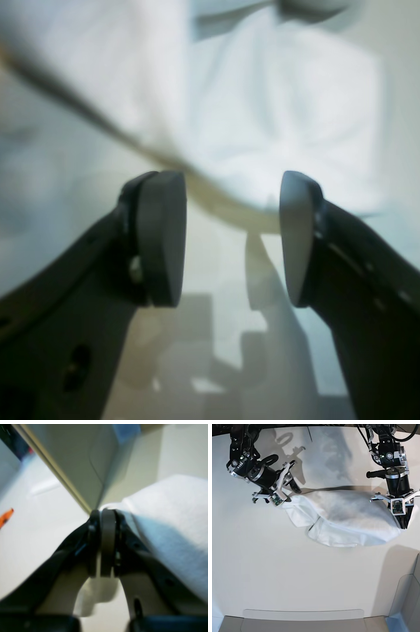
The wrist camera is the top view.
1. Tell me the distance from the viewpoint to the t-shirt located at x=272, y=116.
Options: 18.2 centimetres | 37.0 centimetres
18.2 centimetres
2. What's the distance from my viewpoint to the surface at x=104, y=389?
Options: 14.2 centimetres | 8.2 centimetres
8.2 centimetres
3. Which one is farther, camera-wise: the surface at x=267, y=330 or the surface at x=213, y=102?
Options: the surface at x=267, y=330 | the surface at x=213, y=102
the surface at x=213, y=102
